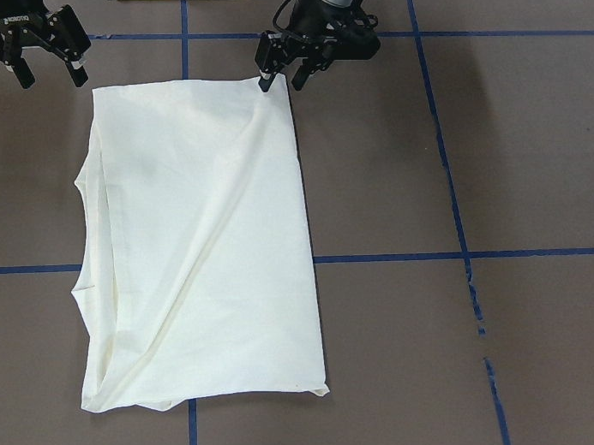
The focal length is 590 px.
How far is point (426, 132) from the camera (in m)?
0.943
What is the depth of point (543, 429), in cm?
75.9
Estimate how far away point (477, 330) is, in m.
0.812
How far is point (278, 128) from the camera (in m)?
0.907
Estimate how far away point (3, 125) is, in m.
0.917
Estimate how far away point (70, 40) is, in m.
0.720
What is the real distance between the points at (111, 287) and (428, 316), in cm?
43.6
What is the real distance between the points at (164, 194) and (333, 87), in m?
0.333
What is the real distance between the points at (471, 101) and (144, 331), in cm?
63.6
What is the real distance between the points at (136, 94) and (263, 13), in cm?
27.5
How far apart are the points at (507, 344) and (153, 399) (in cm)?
48.4
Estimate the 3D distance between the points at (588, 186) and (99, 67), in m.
0.795
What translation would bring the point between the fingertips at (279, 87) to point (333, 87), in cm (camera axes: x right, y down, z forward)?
9.1, -0.5, 2.7
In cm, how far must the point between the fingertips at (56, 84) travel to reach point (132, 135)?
15.1
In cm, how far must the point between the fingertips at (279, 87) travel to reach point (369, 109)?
15.2
